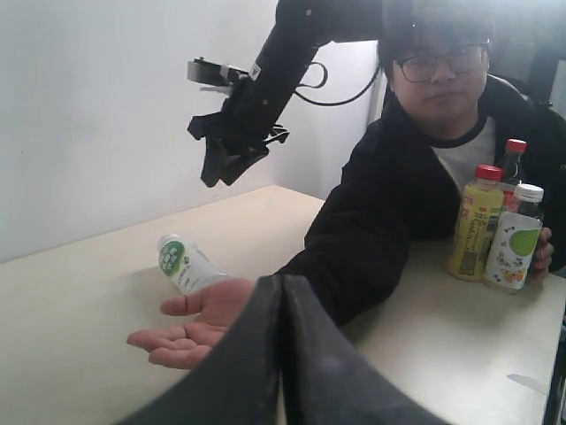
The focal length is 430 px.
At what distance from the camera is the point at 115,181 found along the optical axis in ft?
2.616

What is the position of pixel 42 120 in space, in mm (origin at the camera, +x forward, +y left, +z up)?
(665, 362, 109)

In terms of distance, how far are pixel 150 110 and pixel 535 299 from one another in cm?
74.0

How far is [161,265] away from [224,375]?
24.73 inches

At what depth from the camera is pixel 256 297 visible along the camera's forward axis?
4.01 inches

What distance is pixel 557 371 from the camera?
1.818 feet

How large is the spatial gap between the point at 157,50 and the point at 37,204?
335mm

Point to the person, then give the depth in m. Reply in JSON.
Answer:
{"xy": [438, 107], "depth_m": 0.683}

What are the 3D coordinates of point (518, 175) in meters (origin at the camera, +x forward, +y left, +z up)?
(0.765, -0.413, 0.030)

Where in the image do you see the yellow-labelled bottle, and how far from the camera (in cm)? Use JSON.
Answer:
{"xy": [475, 220], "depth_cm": 71.3}

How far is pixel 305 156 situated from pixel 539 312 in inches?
31.15

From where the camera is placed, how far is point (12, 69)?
0.615 meters

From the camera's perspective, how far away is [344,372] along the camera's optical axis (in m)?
0.073

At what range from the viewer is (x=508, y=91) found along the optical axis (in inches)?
30.41

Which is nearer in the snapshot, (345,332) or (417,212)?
(345,332)

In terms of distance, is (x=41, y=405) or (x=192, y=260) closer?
(x=41, y=405)

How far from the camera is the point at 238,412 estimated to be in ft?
0.197

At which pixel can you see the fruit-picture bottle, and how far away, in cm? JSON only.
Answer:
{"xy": [513, 241], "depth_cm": 68.8}

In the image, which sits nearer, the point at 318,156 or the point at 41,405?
the point at 41,405

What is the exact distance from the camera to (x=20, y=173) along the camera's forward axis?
2.167 ft

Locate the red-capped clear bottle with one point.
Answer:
(513, 159)
